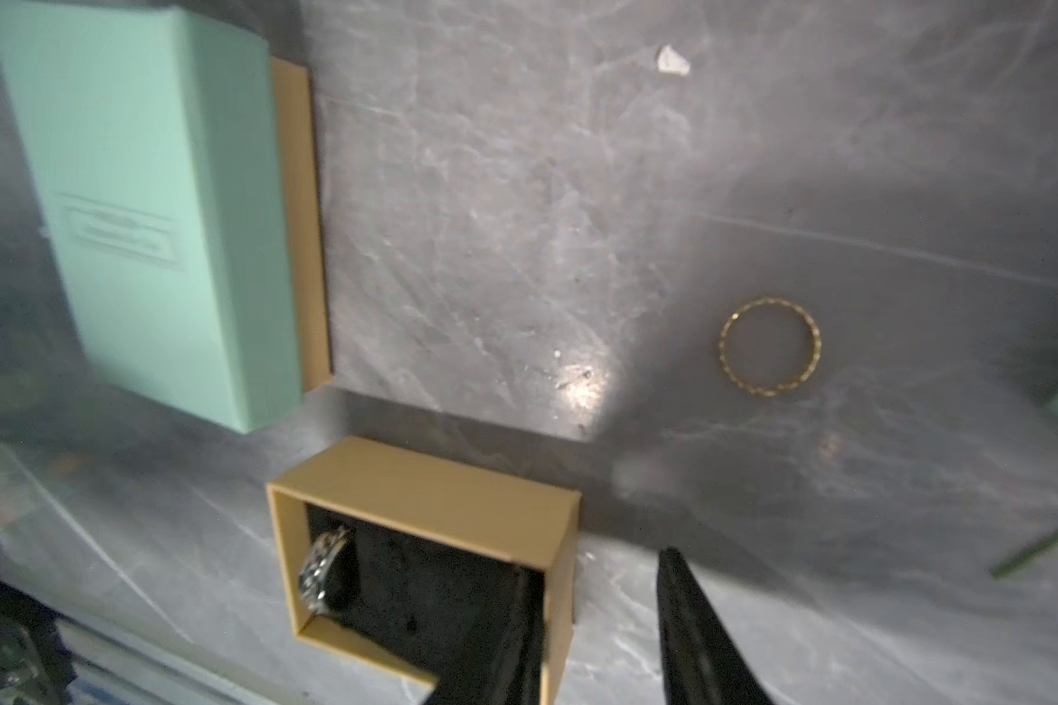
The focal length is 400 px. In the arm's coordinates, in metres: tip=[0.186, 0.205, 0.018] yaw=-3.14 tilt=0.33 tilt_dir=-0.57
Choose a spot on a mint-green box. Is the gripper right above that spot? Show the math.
Mint-green box: at (139, 92)
Going straight down, the gripper lands at: (601, 530)
Gap right in the picture ≈ -0.082 m
Gap up in the picture ≈ 0.096 m
Picture right, in the arm's axes = (cos(yaw), sin(yaw)) = (cos(-3.14), sin(-3.14)) = (-1.000, -0.002)
Picture up, in the arm's axes = (-sin(yaw), cos(yaw)) = (0.002, -1.000)
Move = gap right * picture right + gap up * picture up = -0.082 * (-1.000, -0.002) + 0.096 * (0.002, -1.000) = (0.082, -0.096) m
Goal = tip + move = (0.186, 0.205) + (0.082, -0.096) = (0.268, 0.109) m
Length of the move = sqrt(0.082^2 + (-0.096)^2) = 0.126 m
Lined up (within 0.02 m)? 0.126 >= 0.02, so no
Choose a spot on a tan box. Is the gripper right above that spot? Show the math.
Tan box: at (506, 518)
Going straight down, the gripper lands at: (601, 530)
Gap right in the picture ≈ -0.020 m
Gap up in the picture ≈ 0.011 m
Picture right, in the arm's axes = (cos(yaw), sin(yaw)) = (cos(-3.14), sin(-3.14)) = (-1.000, -0.002)
Picture up, in the arm's axes = (-sin(yaw), cos(yaw)) = (0.002, -1.000)
Move = gap right * picture right + gap up * picture up = -0.020 * (-1.000, -0.002) + 0.011 * (0.002, -1.000) = (0.020, -0.011) m
Goal = tip + move = (0.186, 0.205) + (0.020, -0.011) = (0.206, 0.194) m
Length of the move = sqrt(0.020^2 + (-0.011)^2) = 0.023 m
Lined up (within 0.02 m)? 0.023 >= 0.02, so no
